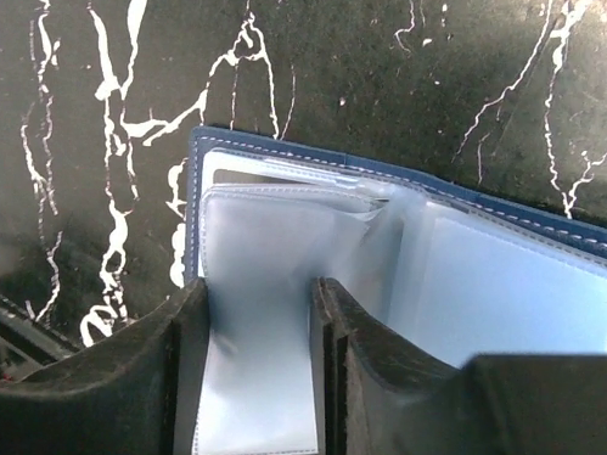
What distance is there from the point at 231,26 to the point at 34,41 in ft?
0.31

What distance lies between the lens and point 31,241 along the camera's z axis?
233 millimetres

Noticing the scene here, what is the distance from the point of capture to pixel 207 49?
16.1cm

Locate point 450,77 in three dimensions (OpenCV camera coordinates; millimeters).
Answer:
(41, -42, 134)

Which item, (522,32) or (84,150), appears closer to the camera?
(522,32)

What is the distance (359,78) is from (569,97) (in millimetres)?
56

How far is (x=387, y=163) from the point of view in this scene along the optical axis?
0.485 feet

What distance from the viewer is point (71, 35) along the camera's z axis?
18.3 cm

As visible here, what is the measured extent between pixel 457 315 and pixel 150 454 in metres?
0.10

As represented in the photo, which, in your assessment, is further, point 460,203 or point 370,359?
point 460,203

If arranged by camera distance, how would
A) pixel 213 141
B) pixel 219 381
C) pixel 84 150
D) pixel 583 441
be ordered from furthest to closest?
pixel 84 150 → pixel 213 141 → pixel 219 381 → pixel 583 441

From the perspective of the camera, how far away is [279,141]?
0.16m

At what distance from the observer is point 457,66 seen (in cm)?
13.2

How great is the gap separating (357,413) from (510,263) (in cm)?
8.2

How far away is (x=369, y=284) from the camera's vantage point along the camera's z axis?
0.495 ft

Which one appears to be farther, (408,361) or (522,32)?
(522,32)

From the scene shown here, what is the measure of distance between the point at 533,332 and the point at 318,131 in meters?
0.09

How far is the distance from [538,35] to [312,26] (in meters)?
0.06

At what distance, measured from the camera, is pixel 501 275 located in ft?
0.45

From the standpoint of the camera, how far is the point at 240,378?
15.0cm

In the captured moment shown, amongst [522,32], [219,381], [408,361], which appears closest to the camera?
[408,361]

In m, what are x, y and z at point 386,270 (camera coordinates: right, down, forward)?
(0.026, 0.014, 0.151)

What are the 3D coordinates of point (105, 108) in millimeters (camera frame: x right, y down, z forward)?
(-79, -47, 187)
